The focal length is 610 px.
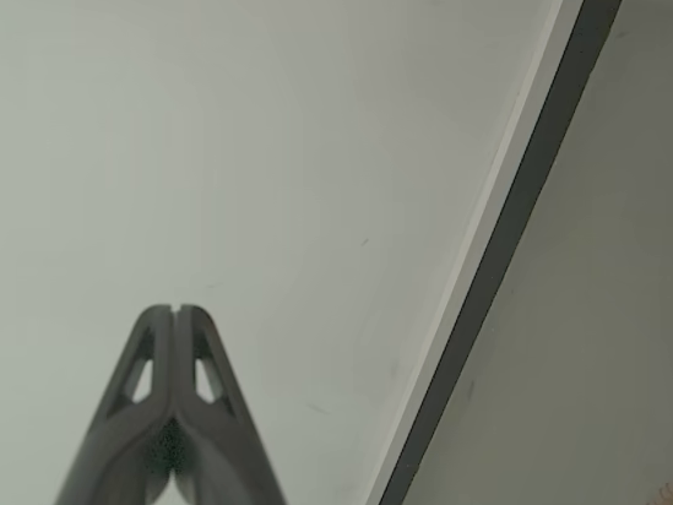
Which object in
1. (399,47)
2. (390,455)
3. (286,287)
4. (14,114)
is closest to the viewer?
(14,114)

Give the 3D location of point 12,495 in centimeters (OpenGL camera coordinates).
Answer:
(-48.8, -37.6, -81.6)

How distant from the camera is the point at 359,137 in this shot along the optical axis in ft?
2.300

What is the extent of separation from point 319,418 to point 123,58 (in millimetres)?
581

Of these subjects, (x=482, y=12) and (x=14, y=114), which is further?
(x=482, y=12)

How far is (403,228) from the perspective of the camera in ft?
2.556

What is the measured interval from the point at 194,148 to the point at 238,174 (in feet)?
0.194

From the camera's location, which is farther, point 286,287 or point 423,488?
point 423,488

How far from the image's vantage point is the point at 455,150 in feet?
2.451

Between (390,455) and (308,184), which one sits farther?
(390,455)

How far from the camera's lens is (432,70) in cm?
69.0

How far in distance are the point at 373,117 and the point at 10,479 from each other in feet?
2.368

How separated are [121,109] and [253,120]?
0.462 ft

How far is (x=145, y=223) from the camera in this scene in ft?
2.196

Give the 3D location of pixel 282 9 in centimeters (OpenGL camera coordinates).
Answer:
(-5.4, 24.1, -60.9)

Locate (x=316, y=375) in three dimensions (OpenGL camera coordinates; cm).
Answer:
(-2.8, -17.4, -86.0)

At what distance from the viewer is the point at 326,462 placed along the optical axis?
0.957 metres

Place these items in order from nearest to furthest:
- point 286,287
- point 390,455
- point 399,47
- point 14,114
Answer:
point 14,114
point 399,47
point 286,287
point 390,455

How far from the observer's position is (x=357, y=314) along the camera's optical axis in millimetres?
826

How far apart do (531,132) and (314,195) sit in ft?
0.822

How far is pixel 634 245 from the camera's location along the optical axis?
67.6 cm

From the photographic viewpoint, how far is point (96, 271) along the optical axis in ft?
2.229

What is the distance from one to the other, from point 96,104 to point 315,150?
245 mm
